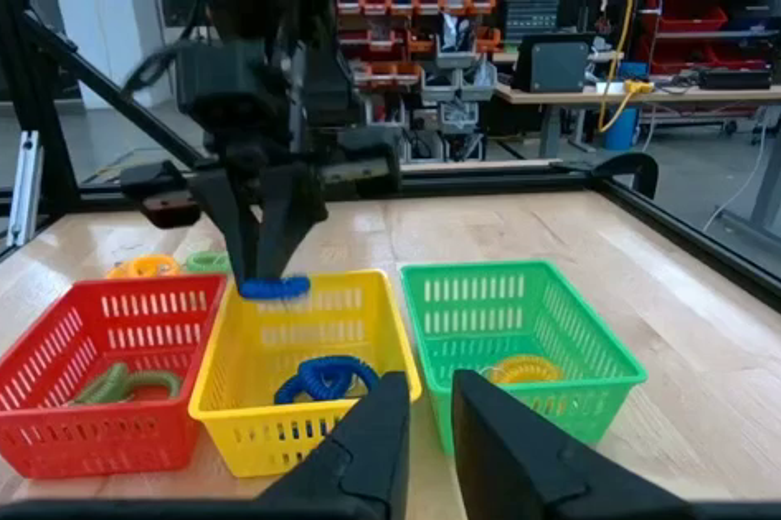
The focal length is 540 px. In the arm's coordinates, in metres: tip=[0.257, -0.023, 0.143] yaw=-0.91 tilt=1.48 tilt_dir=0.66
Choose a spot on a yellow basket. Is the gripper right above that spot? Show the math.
Yellow basket: at (344, 321)
Going straight down, the gripper lands: below the image
Offset right in the image ≈ -0.036 m
Offset up in the image ≈ 0.252 m
Image right, in the arm's axes = (cos(yaw), sin(yaw)) = (cos(-0.91), sin(-0.91)) = (0.614, -0.790)
Image up, in the arm's axes = (-sin(yaw), cos(yaw)) = (0.790, 0.614)
Move = offset right × image right + offset up × image up = -0.036 × (0.614, -0.790) + 0.252 × (0.790, 0.614) = (0.177, 0.183) m
Target = tip + move = (0.257, -0.023) + (0.177, 0.183) = (0.434, 0.160) m
Distance to move = √(0.177² + 0.183²) = 0.255 m
Lined up (within 0.02 m)? 0.255 ≥ 0.02, so no
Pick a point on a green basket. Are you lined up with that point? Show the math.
Green basket: at (494, 311)
Going straight down, the gripper lands: below the image
Offset right in the image ≈ 0.073 m
Offset up in the image ≈ 0.262 m
Image right, in the arm's axes = (cos(yaw), sin(yaw)) = (cos(-0.91), sin(-0.91)) = (0.614, -0.790)
Image up, in the arm's axes = (-sin(yaw), cos(yaw)) = (0.790, 0.614)
Move = offset right × image right + offset up × image up = 0.073 × (0.614, -0.790) + 0.262 × (0.790, 0.614) = (0.252, 0.103) m
Target = tip + move = (0.257, -0.023) + (0.252, 0.103) = (0.509, 0.080) m
Distance to move = √(0.252² + 0.103²) = 0.272 m
Lined up (within 0.02 m)? 0.272 ≥ 0.02, so no
